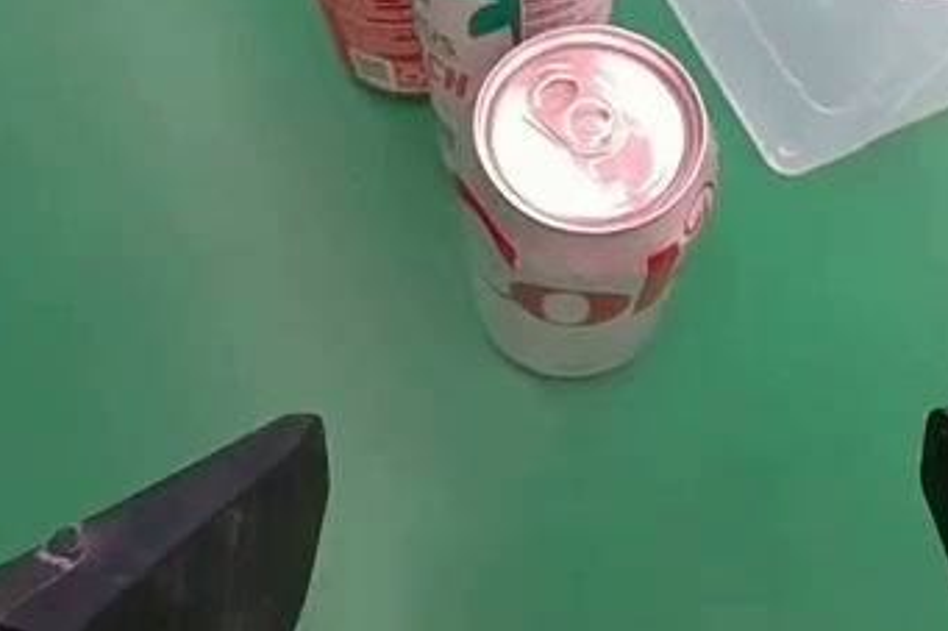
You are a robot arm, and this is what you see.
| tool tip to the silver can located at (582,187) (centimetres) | 10.9 |
